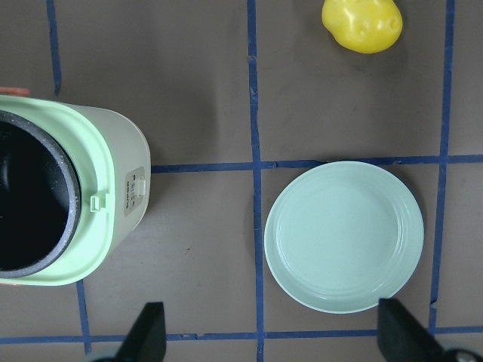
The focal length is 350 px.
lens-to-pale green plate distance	458 mm
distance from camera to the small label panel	355 mm
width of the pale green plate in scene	204 mm
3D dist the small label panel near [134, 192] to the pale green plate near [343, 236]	269 mm
